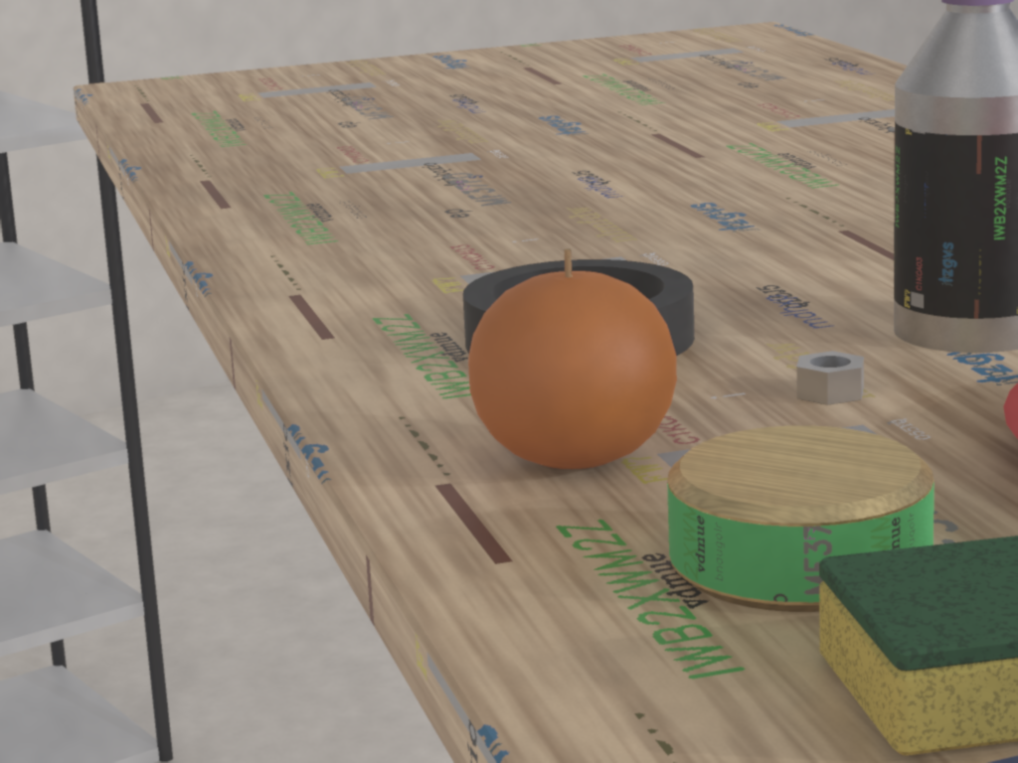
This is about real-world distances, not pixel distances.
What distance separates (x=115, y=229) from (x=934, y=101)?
1405 mm

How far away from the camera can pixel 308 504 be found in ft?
2.841

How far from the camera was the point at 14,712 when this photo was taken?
2475 mm

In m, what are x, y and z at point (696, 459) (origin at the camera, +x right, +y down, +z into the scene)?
(0.061, 0.025, 0.727)

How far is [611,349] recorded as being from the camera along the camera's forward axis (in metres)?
0.791

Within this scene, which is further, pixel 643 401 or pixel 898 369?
pixel 898 369

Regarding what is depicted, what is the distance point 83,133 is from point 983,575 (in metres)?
1.661

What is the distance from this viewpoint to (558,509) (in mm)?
788

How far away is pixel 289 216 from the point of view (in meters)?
1.247

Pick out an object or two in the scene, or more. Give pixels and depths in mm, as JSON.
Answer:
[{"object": "can", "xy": [791, 510], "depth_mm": 682}]

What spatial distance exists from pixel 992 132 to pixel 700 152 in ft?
1.495

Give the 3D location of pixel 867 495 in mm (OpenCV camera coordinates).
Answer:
(110, 35, 689)

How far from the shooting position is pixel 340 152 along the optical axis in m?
1.412

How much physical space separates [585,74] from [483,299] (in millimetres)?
708

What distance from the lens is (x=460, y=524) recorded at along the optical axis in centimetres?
77.9

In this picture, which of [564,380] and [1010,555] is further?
[564,380]

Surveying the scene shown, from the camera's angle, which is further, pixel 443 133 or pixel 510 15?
pixel 510 15

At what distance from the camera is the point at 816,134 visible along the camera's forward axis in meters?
1.396
